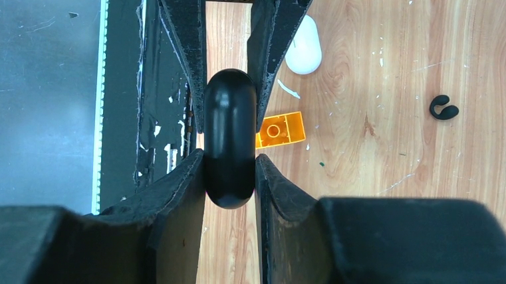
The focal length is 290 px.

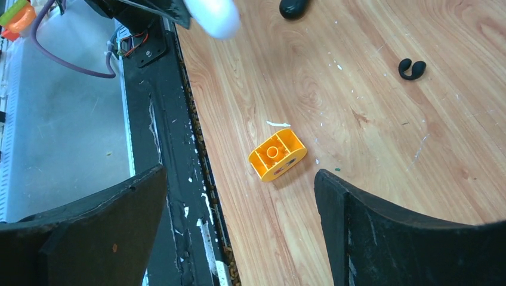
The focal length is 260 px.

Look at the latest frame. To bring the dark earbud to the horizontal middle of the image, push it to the left.
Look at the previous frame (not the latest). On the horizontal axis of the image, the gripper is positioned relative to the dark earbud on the left.
